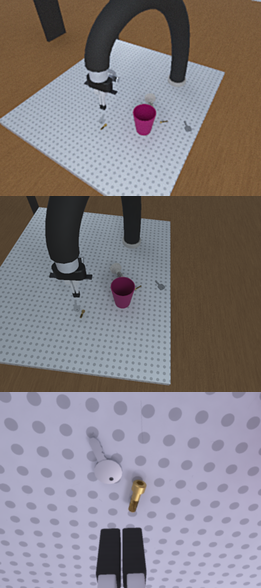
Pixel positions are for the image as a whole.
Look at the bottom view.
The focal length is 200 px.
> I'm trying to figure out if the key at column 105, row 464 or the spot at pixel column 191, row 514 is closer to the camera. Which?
Pretty sure it's the key at column 105, row 464.
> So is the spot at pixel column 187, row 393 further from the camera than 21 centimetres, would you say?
nope
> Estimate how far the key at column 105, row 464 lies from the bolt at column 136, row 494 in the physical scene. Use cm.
Approximately 3.8 centimetres.
